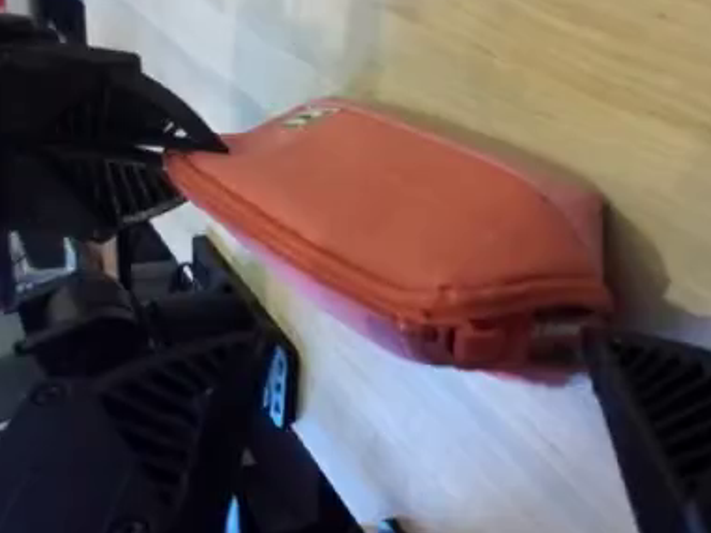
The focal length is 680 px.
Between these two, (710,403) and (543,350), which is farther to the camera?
(543,350)

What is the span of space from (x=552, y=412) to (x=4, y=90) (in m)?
0.278

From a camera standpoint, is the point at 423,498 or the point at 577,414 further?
the point at 423,498

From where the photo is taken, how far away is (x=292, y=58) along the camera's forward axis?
1.395ft

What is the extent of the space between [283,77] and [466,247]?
0.884ft

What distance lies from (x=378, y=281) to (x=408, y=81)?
0.484 ft

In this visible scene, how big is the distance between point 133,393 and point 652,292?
0.164m

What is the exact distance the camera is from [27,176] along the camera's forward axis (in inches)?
13.28

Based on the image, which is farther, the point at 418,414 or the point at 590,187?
the point at 418,414

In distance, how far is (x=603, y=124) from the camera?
229mm

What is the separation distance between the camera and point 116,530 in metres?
0.111

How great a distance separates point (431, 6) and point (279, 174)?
10.3 cm

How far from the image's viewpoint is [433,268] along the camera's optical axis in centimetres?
20.5

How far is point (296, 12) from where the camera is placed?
1.349ft

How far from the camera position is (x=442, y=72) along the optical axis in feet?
0.989

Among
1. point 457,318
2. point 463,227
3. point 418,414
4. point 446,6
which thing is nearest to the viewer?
point 457,318

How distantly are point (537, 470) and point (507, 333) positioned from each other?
0.376ft

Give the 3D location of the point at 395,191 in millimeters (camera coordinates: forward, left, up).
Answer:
(245, -15, 27)

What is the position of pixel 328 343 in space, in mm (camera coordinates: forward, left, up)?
(445, 17, -50)

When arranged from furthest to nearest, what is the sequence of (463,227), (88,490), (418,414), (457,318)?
(418,414), (463,227), (457,318), (88,490)

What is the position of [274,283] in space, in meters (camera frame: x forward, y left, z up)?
(0.508, 0.058, -0.012)

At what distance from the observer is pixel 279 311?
50.9 centimetres

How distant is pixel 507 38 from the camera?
0.263 meters
